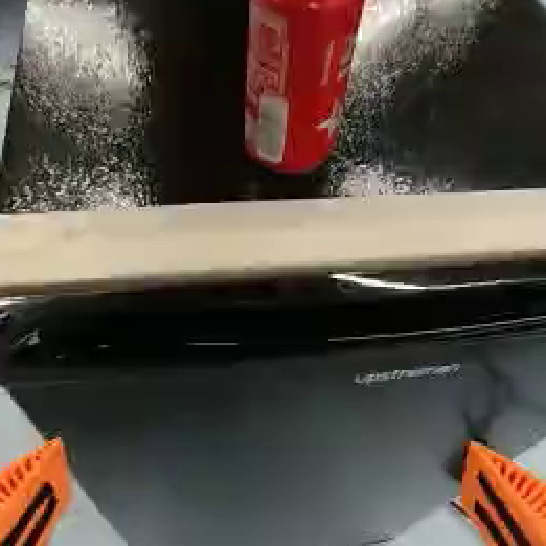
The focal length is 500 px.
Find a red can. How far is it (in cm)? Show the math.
Pixel: (306, 51)
Edges: (248, 46), (351, 65)
Apparent size = √((351 - 248)² + (65 - 46)²) = 105 px
Real size ≈ 5.5 cm
Distance = focal length · real size / apparent size = 500 · 5.5 / 105 = 26.2 cm
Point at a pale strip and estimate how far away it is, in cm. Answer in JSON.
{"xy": [327, 239], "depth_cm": 28.5}
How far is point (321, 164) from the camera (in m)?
0.322
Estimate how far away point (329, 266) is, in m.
0.279
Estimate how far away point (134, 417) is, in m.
0.310
